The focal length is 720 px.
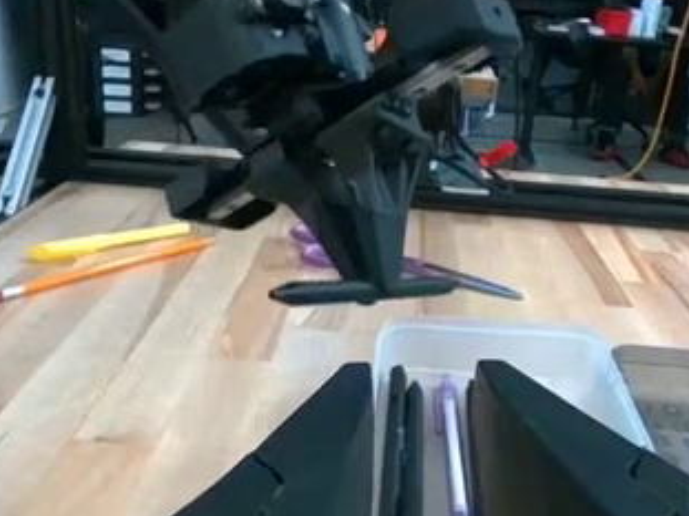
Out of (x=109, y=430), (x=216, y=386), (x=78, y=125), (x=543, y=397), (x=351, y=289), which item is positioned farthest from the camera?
(x=78, y=125)

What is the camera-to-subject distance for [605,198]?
0.744 metres

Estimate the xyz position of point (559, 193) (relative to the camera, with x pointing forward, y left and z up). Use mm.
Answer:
(751, -226, 67)

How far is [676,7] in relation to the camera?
3.495 m

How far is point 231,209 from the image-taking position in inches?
14.66

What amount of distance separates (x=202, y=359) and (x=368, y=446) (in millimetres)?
364

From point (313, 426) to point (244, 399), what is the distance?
327 millimetres

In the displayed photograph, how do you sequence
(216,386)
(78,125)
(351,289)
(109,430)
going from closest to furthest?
(351,289) → (109,430) → (216,386) → (78,125)

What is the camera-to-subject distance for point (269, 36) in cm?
29.3

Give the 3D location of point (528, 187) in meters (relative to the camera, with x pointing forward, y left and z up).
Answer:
(0.749, -0.192, 0.074)

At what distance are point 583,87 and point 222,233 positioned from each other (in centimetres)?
336.9

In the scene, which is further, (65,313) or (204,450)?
(65,313)

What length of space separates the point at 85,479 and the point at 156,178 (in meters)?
0.461

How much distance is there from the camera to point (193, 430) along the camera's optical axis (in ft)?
1.208

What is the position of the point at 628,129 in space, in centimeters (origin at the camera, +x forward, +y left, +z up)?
(363.0, -144.3, 65.2)

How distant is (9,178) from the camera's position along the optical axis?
0.666 meters

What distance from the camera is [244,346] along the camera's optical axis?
45.3 cm

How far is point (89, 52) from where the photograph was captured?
2.413ft

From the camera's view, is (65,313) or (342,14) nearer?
(342,14)

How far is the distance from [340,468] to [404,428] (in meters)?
0.315

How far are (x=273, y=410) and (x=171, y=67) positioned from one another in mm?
185

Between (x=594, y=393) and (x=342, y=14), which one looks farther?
(x=594, y=393)

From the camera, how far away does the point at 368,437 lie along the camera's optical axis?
8.4 cm
